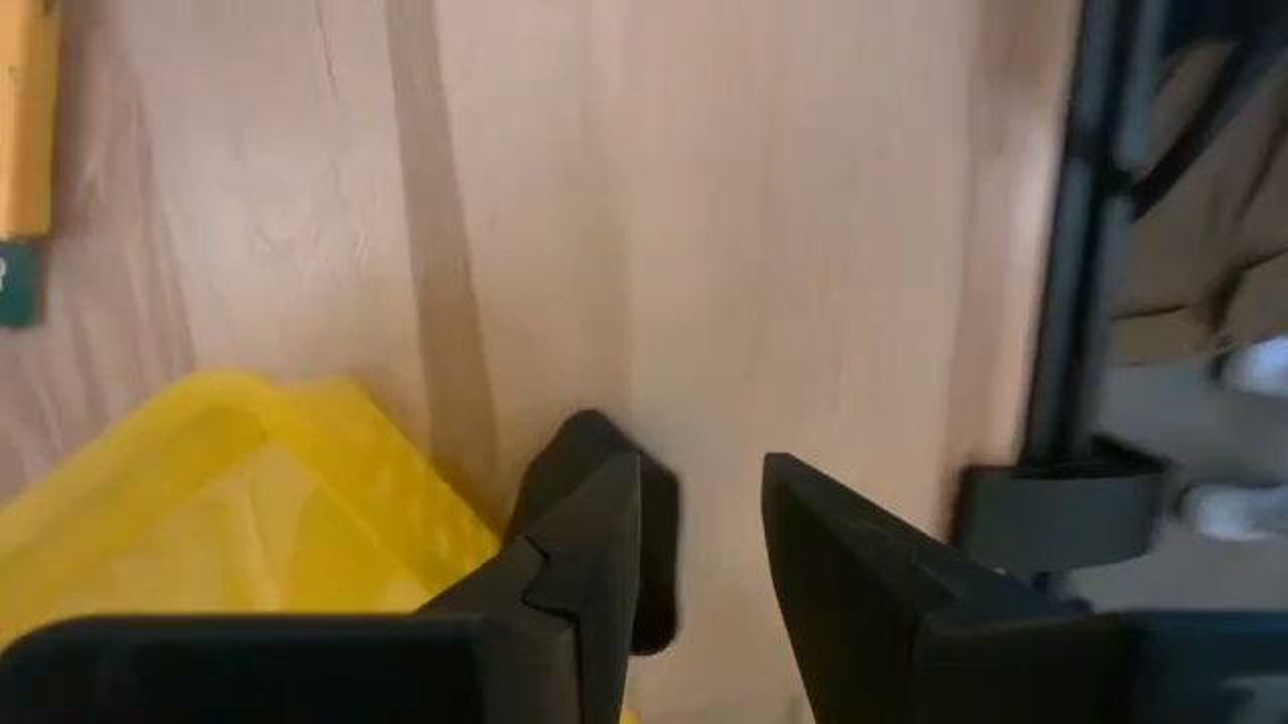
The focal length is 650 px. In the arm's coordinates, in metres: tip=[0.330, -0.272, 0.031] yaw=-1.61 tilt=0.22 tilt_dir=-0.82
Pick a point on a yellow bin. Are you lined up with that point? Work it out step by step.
Yellow bin: at (240, 501)
Spot straight below the gripper: (665, 417)
Offset right in the image ≈ -0.093 m
Offset up in the image ≈ -0.014 m
Image right, in the arm's axes = (cos(yaw), sin(yaw)) = (cos(-1.61), sin(-1.61)) = (-0.039, -0.999)
Image up, in the arm's axes = (-sin(yaw), cos(yaw)) = (0.999, -0.039)
Move = offset right × image right + offset up × image up = -0.093 × (-0.039, -0.999) + (-0.014) × (0.999, -0.039) = (-0.010, 0.093) m
New position = tip + move = (0.330, -0.272) + (-0.010, 0.093) = (0.320, -0.179) m
Distance to move = √((-0.010)² + 0.093²) = 0.094 m
Lined up (within 0.02 m)? 0.094 ≥ 0.02, so no
